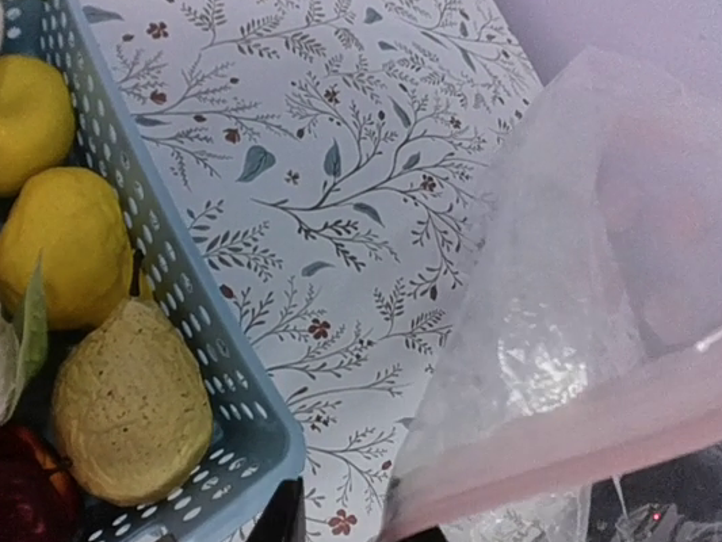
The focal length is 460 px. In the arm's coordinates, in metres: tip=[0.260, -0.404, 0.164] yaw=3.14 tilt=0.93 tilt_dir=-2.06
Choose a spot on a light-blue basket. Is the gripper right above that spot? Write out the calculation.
Light-blue basket: pixel (258, 449)
Spot straight below the gripper: (210, 457)
Offset right in the image ≈ 0.018 m
Offset up in the image ≈ 0.005 m
Image right, in the arm's axes = (cos(yaw), sin(yaw)) = (cos(3.14), sin(3.14)) = (-1.000, 0.002)
Image up, in the arm's axes = (-sin(yaw), cos(yaw)) = (-0.002, -1.000)
Move = offset right × image right + offset up × image up = 0.018 × (-1.000, 0.002) + 0.005 × (-0.002, -1.000) = (-0.018, -0.005) m
New position = tip + move = (0.260, -0.404) + (-0.018, -0.005) = (0.242, -0.409) m
Length of the move = √((-0.018)² + (-0.005)²) = 0.019 m
Lined up (within 0.02 m)? 0.019 < 0.02, so yes
